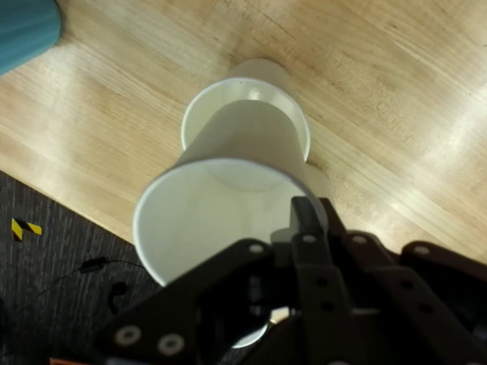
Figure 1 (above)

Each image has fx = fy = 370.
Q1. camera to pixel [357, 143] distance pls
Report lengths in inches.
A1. approx. 12.1 inches

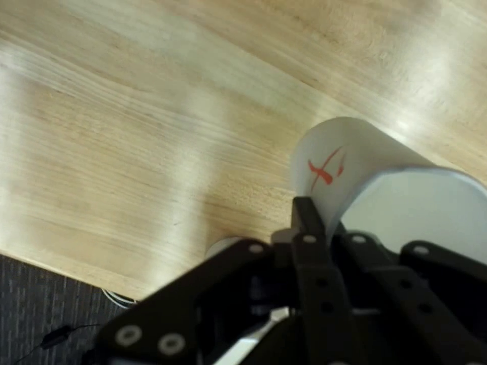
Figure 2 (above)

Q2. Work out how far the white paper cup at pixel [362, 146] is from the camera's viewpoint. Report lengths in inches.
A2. approx. 6.2 inches

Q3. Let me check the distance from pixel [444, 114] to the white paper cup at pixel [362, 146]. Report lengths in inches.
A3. approx. 5.7 inches

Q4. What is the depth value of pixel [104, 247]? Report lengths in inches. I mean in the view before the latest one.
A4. approx. 70.1 inches

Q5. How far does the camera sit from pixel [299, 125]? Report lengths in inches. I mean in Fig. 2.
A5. approx. 10.4 inches

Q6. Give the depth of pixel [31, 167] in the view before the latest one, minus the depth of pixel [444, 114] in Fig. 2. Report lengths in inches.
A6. 4.4 inches

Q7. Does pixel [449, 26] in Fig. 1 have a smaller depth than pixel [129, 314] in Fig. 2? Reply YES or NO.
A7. NO

